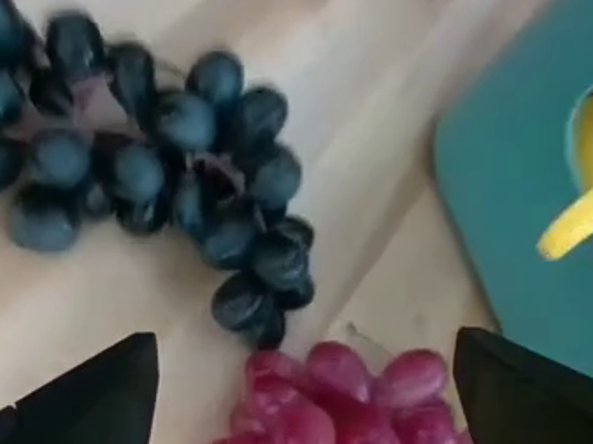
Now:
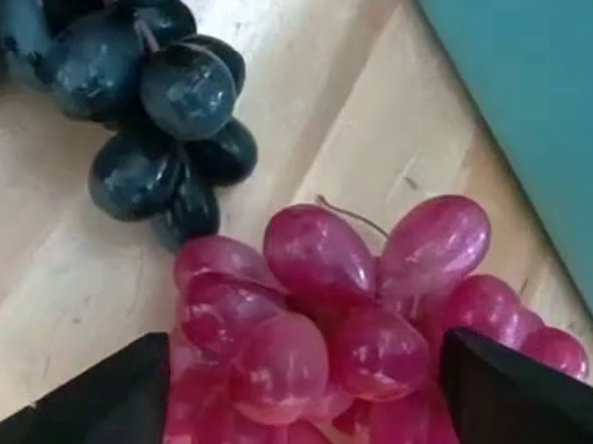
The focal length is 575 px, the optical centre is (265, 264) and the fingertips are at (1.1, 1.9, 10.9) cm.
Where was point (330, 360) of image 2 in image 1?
[336, 441]
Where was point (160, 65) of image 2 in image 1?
[267, 244]
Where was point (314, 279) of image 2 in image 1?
[333, 388]
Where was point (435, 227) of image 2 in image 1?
[411, 370]
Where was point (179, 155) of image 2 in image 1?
[269, 296]
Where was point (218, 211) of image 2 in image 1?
[285, 329]
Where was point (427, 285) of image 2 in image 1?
[402, 403]
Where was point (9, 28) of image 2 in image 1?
[180, 209]
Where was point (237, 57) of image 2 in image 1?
[310, 228]
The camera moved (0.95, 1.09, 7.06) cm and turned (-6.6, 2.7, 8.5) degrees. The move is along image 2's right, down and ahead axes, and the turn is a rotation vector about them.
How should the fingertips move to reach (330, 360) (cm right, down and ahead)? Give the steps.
In image 1: (336, 441)
Lens distortion: small
With the camera's turn undone = (336, 441) rotated by (6.6, -2.7, -8.5) degrees = (327, 360)
Disparity in x = 327 - 330 = -3 px, too small to triangulate
Depth by eye ≈ 9.9 cm
Right of the camera = (x - centre x) × depth / focal length = (330 - 265) × 9.9 / 575 = 1.1 cm
Down from the camera = (y - centre y) × depth / focal length = (360 - 264) × 9.9 / 575 = 1.7 cm
Offset = (right, down, depth) - fingertips = (1.1, 1.7, 9.9) - (1.1, 1.9, 10.9) = (0.0, -0.2, -1.0) cm
Would closing now pinch that exact spot? yes
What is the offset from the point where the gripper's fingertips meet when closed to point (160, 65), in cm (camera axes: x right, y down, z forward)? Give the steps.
In image 1: (267, 244)
Lens distortion: small
With the camera's turn undone = (267, 244) rotated by (6.6, -2.7, -8.5) degrees = (232, 179)
Disparity in y = 179 - 65 = 114 px
Pixels from centre = 179 - 264 = -85 px
Depth = (focal length × move down - pixels from centre × move ahead) / disparity = (575 × 1.09 - (-85) × 7.06) / 114 = (626.75 - (-600.1)) / 114 = 1226.85 / 114 = 10.8 cm
Right of the camera = (x - centre x) × depth / focal length = (160 - 265) × 10.8 / 575 = -2.0 cm
Down from the camera = (y - centre y) × depth / focal length = (65 - 264) × 10.8 / 575 = -3.7 cm
Offset = (right, down, depth) - fingertips = (-2.0, -3.7, 10.8) - (1.1, 1.9, 10.9) = (-3.1, -5.6, -0.1) cm
Would closing now pinch that exact spot? no
